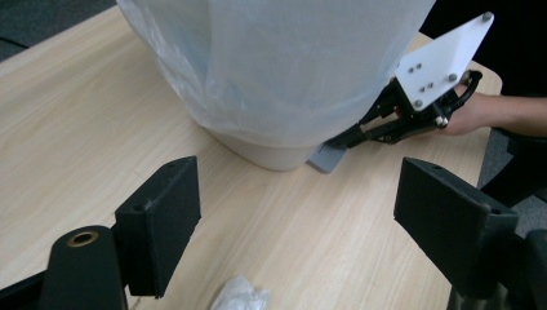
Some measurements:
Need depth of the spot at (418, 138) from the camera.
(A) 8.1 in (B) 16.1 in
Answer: B
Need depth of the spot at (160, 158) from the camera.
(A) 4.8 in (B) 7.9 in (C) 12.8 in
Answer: C
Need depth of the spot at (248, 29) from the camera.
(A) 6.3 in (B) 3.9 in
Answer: A
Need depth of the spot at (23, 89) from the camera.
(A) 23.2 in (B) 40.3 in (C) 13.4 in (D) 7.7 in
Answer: C
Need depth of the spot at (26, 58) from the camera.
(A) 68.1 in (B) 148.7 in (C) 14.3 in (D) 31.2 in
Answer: C
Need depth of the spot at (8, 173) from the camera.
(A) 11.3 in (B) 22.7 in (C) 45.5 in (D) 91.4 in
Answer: A
